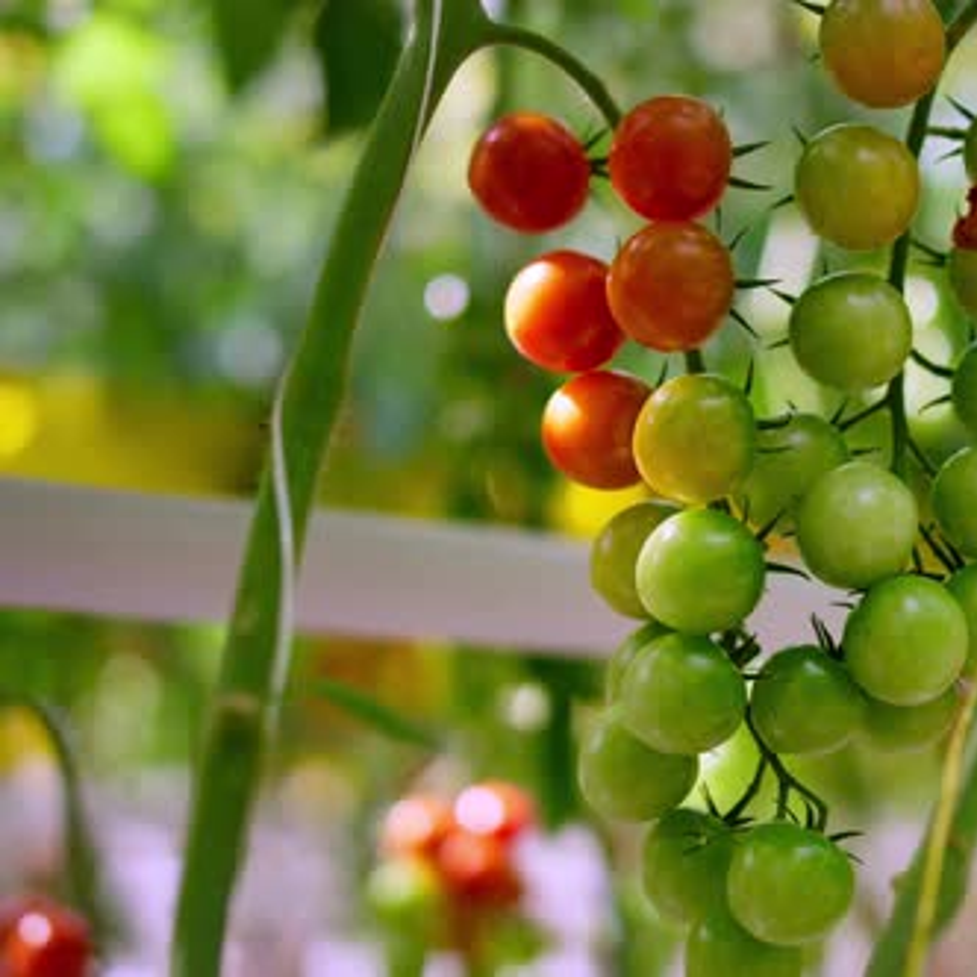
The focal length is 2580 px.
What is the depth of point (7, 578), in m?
0.672
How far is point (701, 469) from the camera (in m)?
0.509
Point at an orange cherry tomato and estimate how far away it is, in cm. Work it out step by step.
Location: (672, 286)
Edges: (642, 342), (701, 228)
Size in pixels = √((701 − 642)² + (342 − 228)²) = 128 px
Actual size ≈ 2.6 cm
Depth = focal length × actual size ÷ size in pixels = 2580 × 2.6 ÷ 128 = 52.4 cm
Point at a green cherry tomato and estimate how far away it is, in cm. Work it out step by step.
Location: (701, 572)
Edges: (634, 578), (763, 563)
Size in pixels = √((763 − 634)² + (578 − 563)²) = 130 px
Actual size ≈ 2.5 cm
Depth = focal length × actual size ÷ size in pixels = 2580 × 2.5 ÷ 130 = 49.6 cm
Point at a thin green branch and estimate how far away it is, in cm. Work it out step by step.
Location: (560, 63)
Edges: (492, 25), (619, 110)
Size in pixels = √((619 − 492)² + (110 − 25)²) = 153 px
Actual size ≈ 3.1 cm
Depth = focal length × actual size ÷ size in pixels = 2580 × 3.1 ÷ 153 = 52.3 cm
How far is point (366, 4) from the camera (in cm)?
66.6
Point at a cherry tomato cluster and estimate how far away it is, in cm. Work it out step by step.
Location: (451, 860)
Edges: (389, 925), (519, 790)
Size in pixels = √((519 − 389)² + (925 − 790)²) = 187 px
Actual size ≈ 6.3 cm
Depth = focal length × actual size ÷ size in pixels = 2580 × 6.3 ÷ 187 = 86.9 cm
